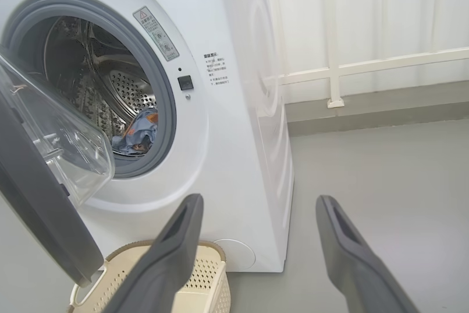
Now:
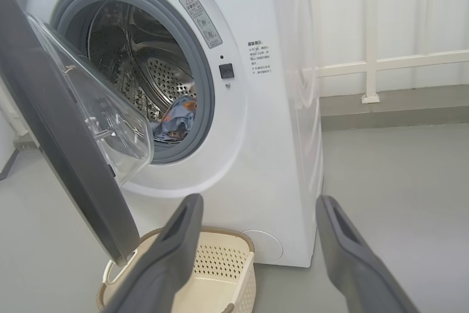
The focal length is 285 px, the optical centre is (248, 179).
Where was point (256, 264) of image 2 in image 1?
[229, 273]
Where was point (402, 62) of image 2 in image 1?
[363, 66]
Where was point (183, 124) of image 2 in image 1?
[147, 137]
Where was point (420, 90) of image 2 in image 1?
[382, 92]
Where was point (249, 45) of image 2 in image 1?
[205, 57]
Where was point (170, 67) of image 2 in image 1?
[133, 80]
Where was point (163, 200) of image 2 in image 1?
[130, 215]
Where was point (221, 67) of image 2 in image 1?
[180, 79]
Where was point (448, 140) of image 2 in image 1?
[410, 139]
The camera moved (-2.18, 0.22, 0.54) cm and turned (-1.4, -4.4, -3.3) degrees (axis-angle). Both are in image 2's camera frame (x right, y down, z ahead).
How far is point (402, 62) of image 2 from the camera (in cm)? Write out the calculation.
In image 1: (363, 66)
Lens distortion: small
Corrected for the turn = (363, 66) rotated by (1.4, 4.4, 3.3) degrees = (398, 61)
Parallax in x = 398 - 402 = -4 px, too small to triangulate
Depth by eye ~ 119.2 cm
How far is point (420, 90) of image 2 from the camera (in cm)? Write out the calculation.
In image 1: (382, 92)
Lens distortion: small
Corrected for the turn = (382, 92) rotated by (1.4, 4.4, 3.3) degrees = (416, 89)
Parallax in x = 416 - 420 = -4 px, too small to triangulate
Depth by eye ~ 129.9 cm
